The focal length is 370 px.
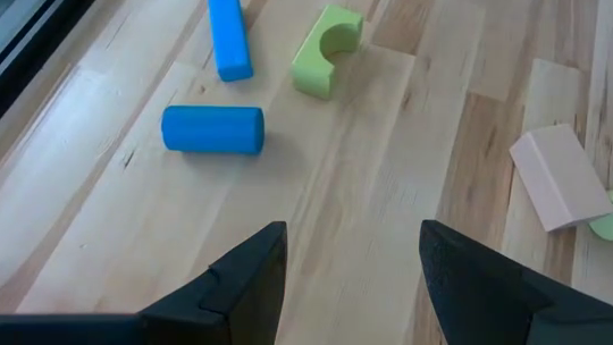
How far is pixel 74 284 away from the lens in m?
0.233

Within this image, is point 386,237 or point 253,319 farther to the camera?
point 386,237

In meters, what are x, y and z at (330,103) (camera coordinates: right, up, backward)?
(0.019, 0.051, -0.274)

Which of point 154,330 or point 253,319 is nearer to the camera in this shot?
point 154,330

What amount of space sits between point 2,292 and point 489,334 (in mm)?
280

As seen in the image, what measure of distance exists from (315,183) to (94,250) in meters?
0.148

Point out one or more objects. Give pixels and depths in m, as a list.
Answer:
- blue bar [229,36]: 0.284 m
- light green arch [328,48]: 0.273 m
- tan block [561,178]: 0.211 m
- blue cylinder [215,129]: 0.240 m

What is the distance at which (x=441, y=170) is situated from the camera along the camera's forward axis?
248 mm

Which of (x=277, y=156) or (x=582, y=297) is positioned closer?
(x=582, y=297)

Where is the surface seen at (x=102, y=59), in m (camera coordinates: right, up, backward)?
(-0.162, 0.090, -0.300)

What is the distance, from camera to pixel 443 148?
10.03 inches

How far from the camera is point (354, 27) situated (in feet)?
0.873

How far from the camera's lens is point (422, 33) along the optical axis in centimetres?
29.5

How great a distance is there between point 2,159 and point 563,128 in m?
0.382

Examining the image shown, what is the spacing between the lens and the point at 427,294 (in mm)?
218

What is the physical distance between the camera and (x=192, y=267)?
23.3 cm

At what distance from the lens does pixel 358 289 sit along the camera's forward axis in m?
0.222

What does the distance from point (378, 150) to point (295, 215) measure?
0.242 ft
